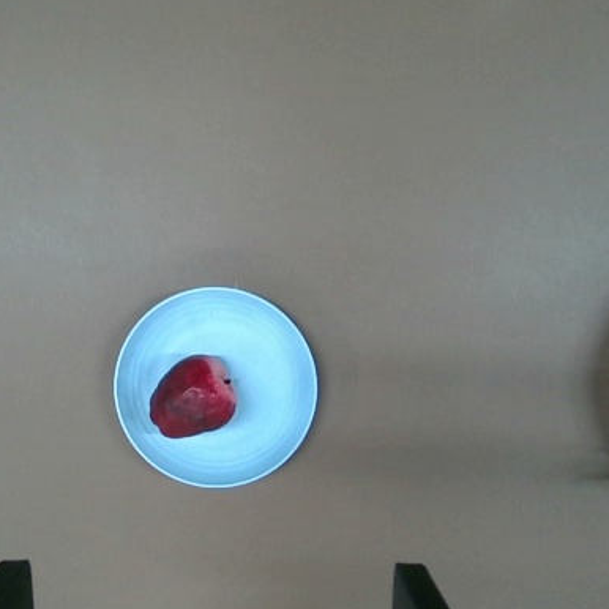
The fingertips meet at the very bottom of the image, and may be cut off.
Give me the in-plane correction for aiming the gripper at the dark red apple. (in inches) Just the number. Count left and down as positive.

(1.6, -0.2)

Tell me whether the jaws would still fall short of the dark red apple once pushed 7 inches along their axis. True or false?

true

